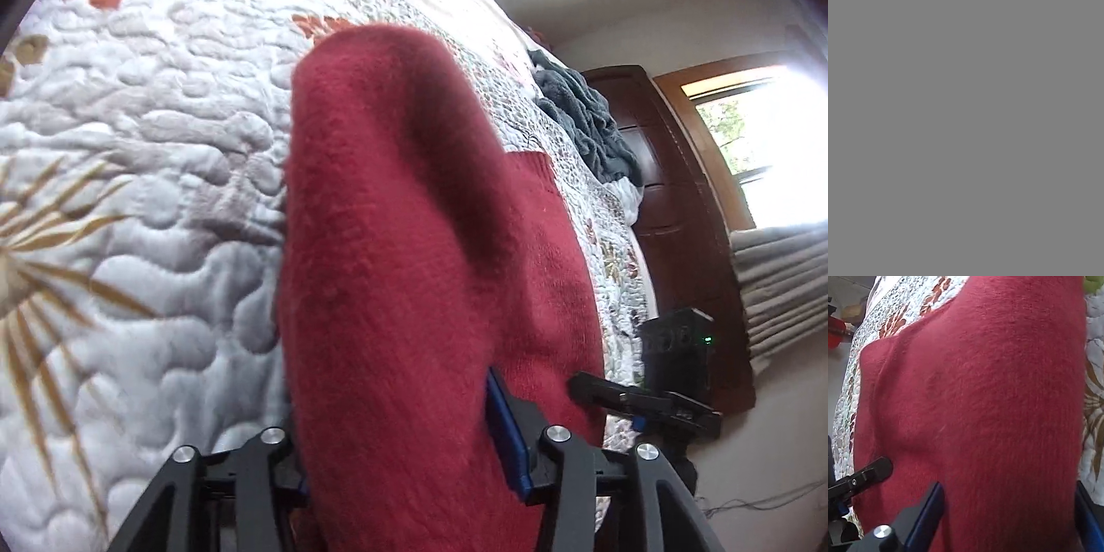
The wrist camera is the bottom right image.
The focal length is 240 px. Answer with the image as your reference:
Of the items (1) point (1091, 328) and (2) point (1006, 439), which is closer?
(2) point (1006, 439)

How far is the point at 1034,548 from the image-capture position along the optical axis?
3.21 inches

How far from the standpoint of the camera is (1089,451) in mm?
116

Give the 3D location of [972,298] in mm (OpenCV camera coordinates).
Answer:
(1, -58, 109)

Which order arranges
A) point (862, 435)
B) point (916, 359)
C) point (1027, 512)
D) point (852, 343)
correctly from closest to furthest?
point (1027, 512), point (916, 359), point (862, 435), point (852, 343)

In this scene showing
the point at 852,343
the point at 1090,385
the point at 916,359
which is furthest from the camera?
the point at 852,343

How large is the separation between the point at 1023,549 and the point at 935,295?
35.6cm

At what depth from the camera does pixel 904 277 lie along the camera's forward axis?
21.66 inches

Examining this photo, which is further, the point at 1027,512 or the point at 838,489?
the point at 838,489

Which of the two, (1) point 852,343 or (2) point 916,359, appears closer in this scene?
(2) point 916,359

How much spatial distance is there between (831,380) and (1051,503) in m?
2.49

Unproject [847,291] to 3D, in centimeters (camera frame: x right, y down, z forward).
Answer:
(-140.4, -138.1, 219.9)

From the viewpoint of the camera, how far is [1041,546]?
3.22 inches

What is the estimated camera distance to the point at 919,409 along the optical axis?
15.7 centimetres

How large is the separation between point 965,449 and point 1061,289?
88 millimetres

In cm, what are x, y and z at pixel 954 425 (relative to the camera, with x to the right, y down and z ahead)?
(-0.5, 0.5, 10.1)

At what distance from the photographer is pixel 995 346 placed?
0.09 m

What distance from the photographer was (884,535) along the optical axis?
0.245 feet

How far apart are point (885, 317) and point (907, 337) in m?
0.41

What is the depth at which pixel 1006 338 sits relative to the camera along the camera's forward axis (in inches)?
3.63

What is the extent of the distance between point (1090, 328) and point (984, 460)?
4.10 inches

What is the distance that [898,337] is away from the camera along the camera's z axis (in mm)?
207

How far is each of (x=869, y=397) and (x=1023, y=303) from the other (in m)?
0.17
